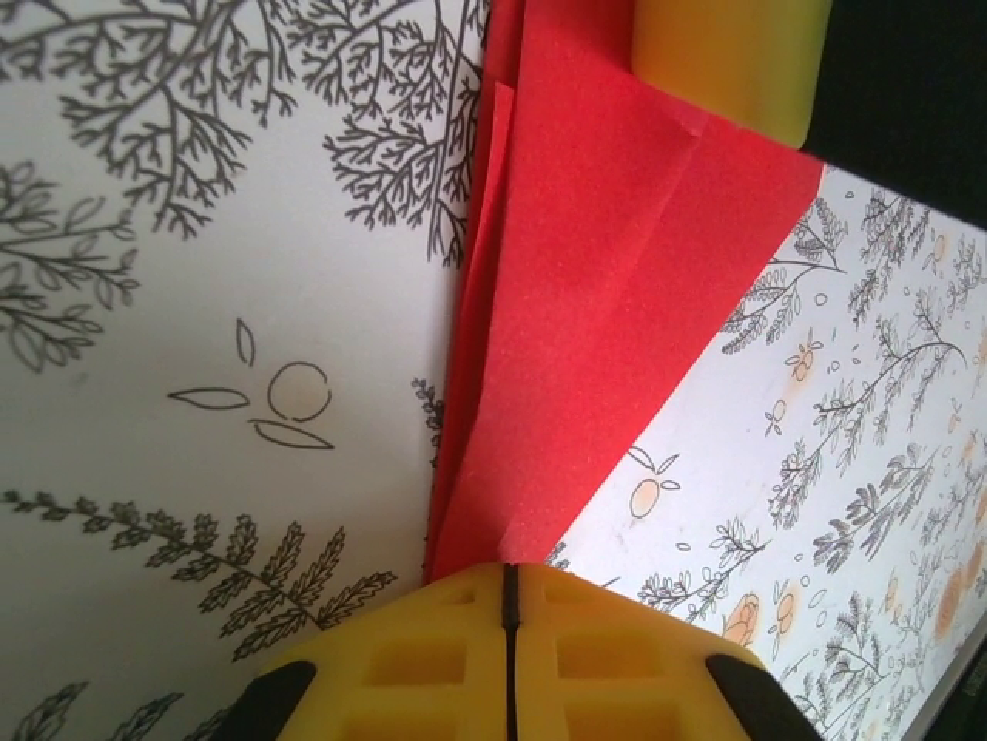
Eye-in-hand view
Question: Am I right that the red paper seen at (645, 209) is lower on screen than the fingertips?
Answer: no

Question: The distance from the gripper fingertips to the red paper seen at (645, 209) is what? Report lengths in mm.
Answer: 64 mm

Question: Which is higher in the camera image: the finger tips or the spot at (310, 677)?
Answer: the finger tips

